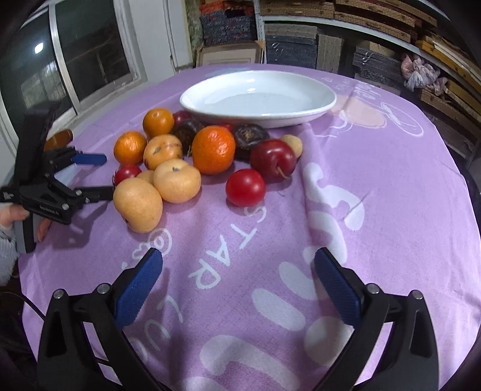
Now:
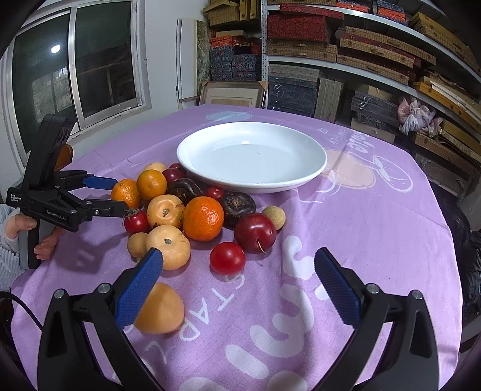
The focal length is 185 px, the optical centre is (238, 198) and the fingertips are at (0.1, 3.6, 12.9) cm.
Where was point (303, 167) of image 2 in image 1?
[312, 105]
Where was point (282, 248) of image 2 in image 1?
[303, 176]
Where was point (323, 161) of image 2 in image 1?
[333, 98]
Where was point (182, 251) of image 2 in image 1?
[192, 178]
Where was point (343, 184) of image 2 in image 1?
[355, 123]
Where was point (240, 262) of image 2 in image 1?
[260, 190]
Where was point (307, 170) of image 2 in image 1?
[319, 104]
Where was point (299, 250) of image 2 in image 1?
[321, 178]
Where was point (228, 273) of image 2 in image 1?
[247, 204]
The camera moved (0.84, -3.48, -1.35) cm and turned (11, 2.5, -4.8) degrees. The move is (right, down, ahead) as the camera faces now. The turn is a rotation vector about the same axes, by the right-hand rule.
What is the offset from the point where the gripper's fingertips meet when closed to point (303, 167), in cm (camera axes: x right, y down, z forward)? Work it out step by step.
Match in image 1: (312, 105)
Lens distortion: too large to triangulate
Estimated depth ≈ 30.0 cm
Right of the camera ≈ 11.1 cm
Down from the camera ≈ -5.3 cm
Offset = (right, down, depth) - fingertips = (11.1, -5.3, 30.0) - (0.1, 3.6, 12.9) = (11.0, -8.9, 17.1) cm
Would closing now pinch that exact spot? no
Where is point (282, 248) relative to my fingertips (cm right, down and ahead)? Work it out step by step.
Match in image 1: (303, 176)
Lens distortion: too large to triangulate
Estimated depth ≈ 18.0 cm
Right of the camera ≈ 4.5 cm
Down from the camera ≈ 5.1 cm
Offset = (right, down, depth) - fingertips = (4.5, 5.1, 18.0) - (0.1, 3.6, 12.9) = (4.4, 1.5, 5.1) cm
Would closing now pinch that exact spot? no
